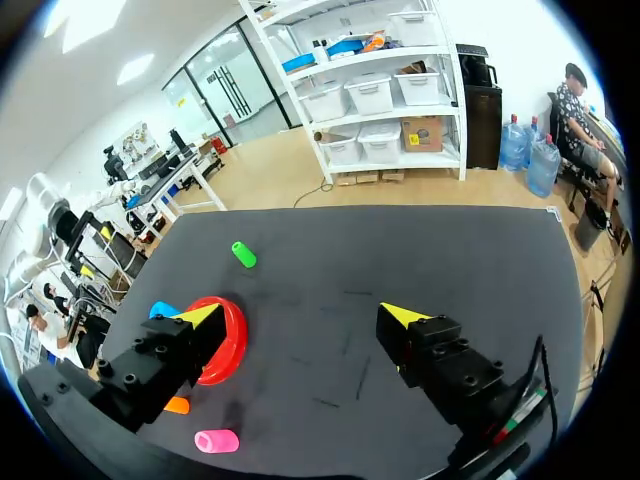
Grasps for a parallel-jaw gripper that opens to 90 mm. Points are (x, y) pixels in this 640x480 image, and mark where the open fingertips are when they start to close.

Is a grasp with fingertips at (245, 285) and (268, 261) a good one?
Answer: No

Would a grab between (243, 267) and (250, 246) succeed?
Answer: Yes

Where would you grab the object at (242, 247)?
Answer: [[237, 264], [254, 247]]

